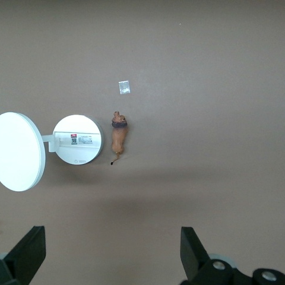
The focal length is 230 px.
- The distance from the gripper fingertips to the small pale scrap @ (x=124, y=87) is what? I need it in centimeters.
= 43.9
